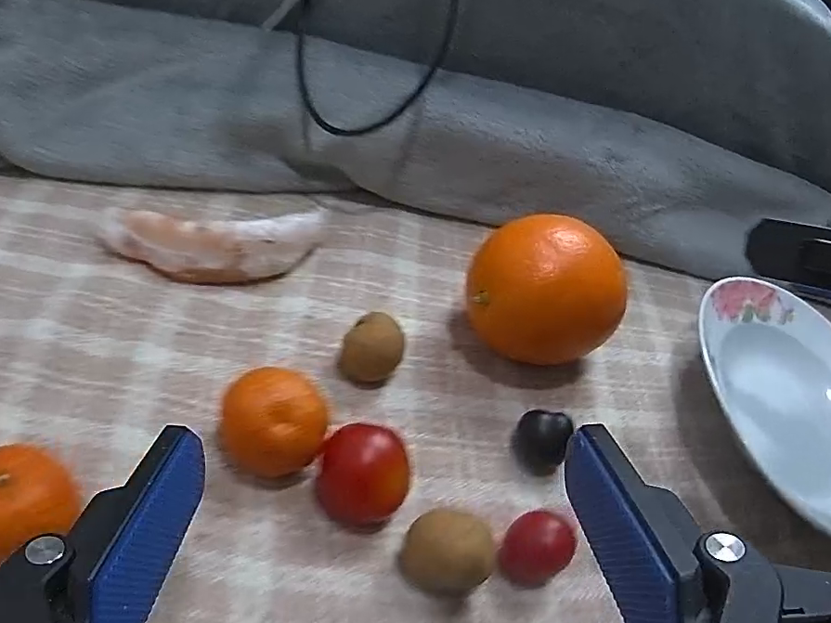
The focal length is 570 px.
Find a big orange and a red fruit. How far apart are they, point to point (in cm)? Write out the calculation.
Big orange: at (548, 286), depth ≈ 21.7 cm
Red fruit: at (362, 483), depth ≈ 17.0 cm
Difference across the image ≈ 9.3 cm
Depth difference = 21.7 − 17.0 = 4.7 cm
Distance = √(difference across the image² + depth difference²) = √(9.3² + 4.7²) = 10.4 cm
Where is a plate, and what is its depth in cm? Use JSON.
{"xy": [806, 408], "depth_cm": 27.1}
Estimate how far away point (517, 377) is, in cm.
24.6
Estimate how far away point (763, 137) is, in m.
0.34
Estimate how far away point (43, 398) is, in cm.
17.8
